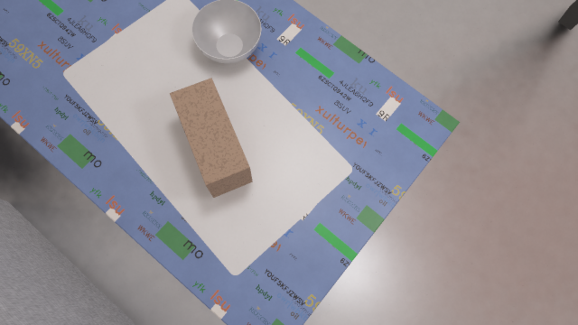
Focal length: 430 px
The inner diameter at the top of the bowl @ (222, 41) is 14 cm.
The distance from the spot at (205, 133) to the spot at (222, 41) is 27 cm.
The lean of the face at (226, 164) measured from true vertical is 90°.
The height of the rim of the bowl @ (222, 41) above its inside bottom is 6 cm.
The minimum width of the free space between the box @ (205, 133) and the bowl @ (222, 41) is 6 cm.
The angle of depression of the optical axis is 73°.
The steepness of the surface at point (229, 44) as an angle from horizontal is 0°.
